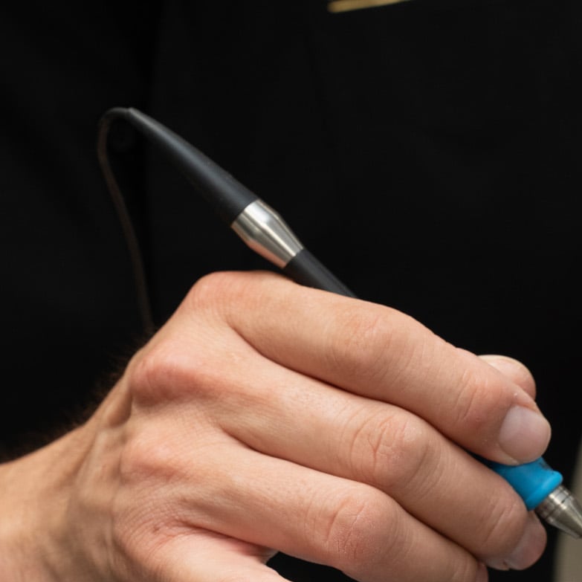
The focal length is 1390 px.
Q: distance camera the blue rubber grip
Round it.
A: The blue rubber grip has a depth from the camera of 12 inches.
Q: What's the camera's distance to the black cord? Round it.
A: The depth at the black cord is 15 inches.
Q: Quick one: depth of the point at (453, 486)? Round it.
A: Seen from the camera, the point at (453, 486) lies at a depth of 12 inches.
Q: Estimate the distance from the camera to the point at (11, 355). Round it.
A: From the lens, the point at (11, 355) is about 16 inches away.
